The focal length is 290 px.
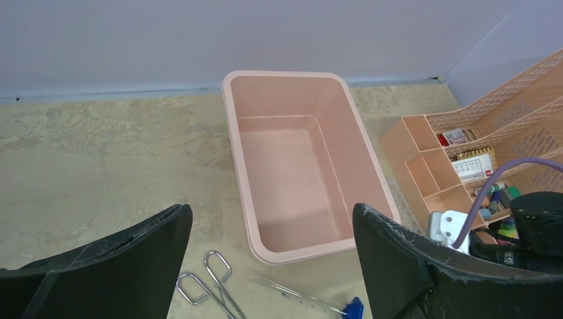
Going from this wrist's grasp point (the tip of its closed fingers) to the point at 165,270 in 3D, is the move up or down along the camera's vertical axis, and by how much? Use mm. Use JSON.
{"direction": "down", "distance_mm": 19}

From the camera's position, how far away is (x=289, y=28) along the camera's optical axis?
52.9 centimetres

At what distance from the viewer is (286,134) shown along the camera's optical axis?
58.2cm

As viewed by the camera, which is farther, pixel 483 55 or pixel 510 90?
pixel 483 55

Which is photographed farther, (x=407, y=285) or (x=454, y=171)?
(x=454, y=171)

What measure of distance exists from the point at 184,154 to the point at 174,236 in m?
0.408

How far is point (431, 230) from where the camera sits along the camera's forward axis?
36.1 centimetres

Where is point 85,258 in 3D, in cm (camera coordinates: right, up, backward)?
(-5.4, -2.6, -7.6)

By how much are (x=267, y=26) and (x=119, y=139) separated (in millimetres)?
327

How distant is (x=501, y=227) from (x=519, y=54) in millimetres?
430

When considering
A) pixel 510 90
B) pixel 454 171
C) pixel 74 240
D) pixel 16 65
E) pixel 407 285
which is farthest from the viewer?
pixel 510 90

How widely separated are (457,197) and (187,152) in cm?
52.1

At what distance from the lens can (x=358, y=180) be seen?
1.523ft

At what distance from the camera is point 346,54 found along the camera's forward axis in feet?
2.099

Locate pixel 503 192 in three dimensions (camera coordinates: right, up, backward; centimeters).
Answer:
(50.5, -7.0, -65.4)

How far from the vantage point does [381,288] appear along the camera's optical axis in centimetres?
10.6

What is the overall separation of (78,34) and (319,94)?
39.1 centimetres

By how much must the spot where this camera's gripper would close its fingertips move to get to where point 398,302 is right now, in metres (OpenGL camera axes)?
(0.044, -0.020, 0.058)

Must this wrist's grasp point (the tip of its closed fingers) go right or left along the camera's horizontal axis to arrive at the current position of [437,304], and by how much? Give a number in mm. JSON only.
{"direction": "right", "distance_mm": 44}

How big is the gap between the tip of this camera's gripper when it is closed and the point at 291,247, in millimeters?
353

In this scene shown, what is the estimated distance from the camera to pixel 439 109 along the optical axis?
77.0 centimetres

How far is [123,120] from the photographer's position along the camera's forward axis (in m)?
0.505

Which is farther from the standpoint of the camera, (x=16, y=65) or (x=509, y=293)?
(x=16, y=65)

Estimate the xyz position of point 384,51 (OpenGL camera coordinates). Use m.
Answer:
(0.233, 0.262, -0.674)

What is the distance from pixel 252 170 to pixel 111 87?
304mm

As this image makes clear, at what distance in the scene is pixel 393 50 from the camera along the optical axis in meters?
0.681

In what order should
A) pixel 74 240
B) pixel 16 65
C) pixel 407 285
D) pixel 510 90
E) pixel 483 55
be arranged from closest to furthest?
pixel 407 285 → pixel 74 240 → pixel 16 65 → pixel 510 90 → pixel 483 55
